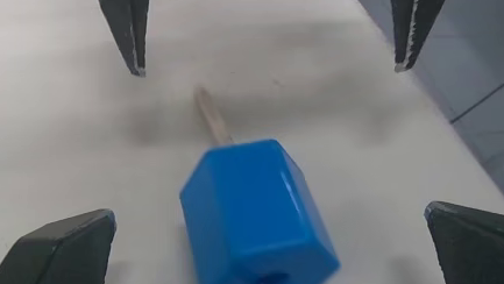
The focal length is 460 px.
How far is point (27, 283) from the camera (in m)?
0.066
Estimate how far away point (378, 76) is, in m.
0.167
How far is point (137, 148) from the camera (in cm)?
14.3
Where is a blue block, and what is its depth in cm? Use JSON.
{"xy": [255, 226], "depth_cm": 9.4}
